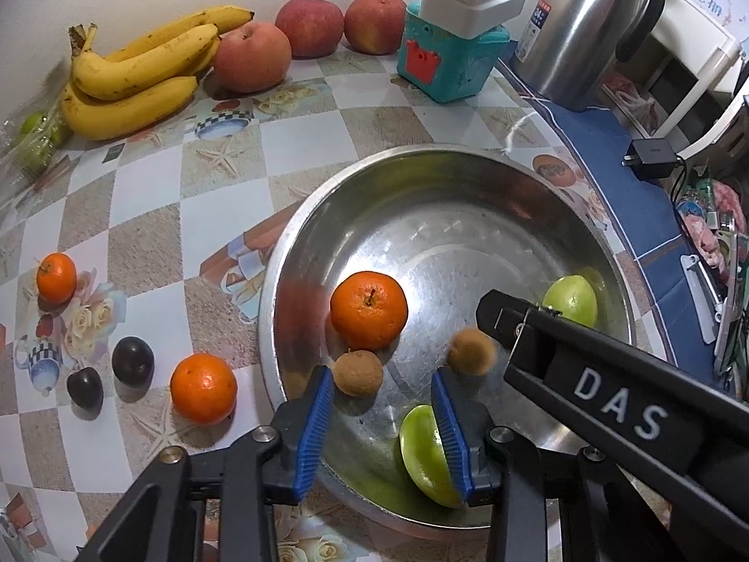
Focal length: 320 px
Input: Suppose the robot picks up the small brown round fruit at (357, 370), then the small longan at (472, 352). Which way does its hand move between the picks, right or left?
Output: right
Input: With the camera turned upside down around its lens axis, which side of the small longan at (472, 352) would the small brown round fruit at (357, 370) be on, left or right?
Output: right
